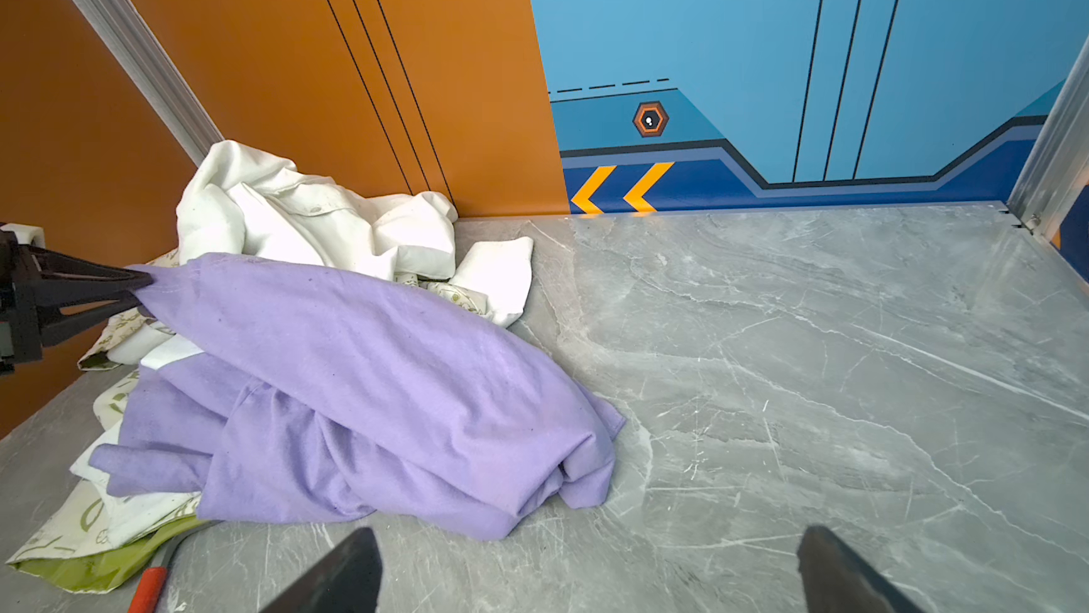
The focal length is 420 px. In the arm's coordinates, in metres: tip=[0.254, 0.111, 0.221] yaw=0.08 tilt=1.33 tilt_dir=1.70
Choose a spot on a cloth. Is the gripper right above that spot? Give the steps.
Cloth: pixel (354, 400)
Spot straight below the gripper: below the image
Error right in the image ~ -0.216 m
Error up in the image ~ 0.175 m
Image right, in the arm's axes = (cos(yaw), sin(yaw)) = (cos(0.08), sin(0.08)) = (0.997, 0.080)
Image up, in the arm's axes = (-sin(yaw), cos(yaw)) = (-0.080, 0.997)
Move = error right * image right + error up * image up = -0.216 * (0.997, 0.080) + 0.175 * (-0.080, 0.997) = (-0.229, 0.157) m
Goal = tip + move = (0.254, 0.111) + (-0.229, 0.157) = (0.025, 0.268) m
Distance to move = sqrt((-0.229)**2 + 0.157**2) = 0.278 m
Lined up (within 0.02 m)? 0.278 >= 0.02, so no
